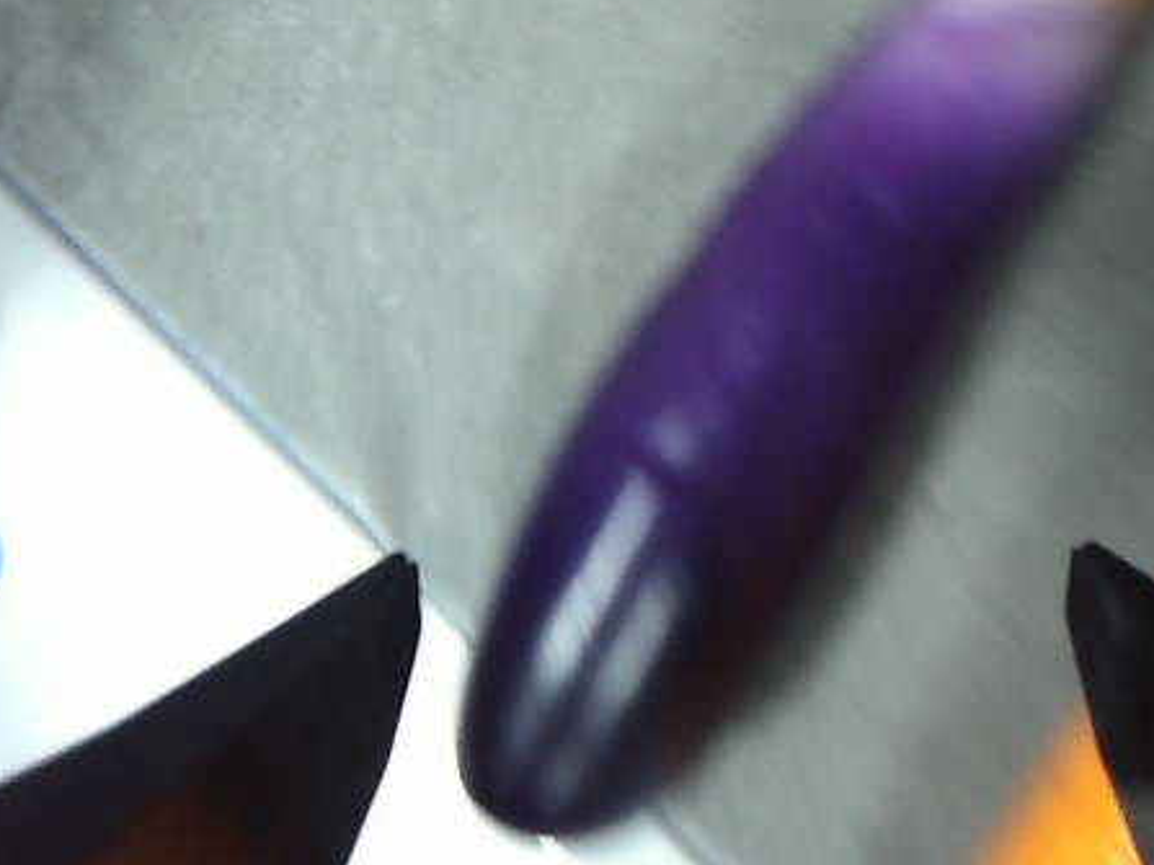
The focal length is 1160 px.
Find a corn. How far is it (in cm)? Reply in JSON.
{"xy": [1064, 843], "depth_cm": 16.4}
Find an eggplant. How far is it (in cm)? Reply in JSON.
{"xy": [804, 336], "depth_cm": 19.1}
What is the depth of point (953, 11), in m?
0.188
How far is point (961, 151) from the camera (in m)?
0.186
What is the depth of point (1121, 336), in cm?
18.5
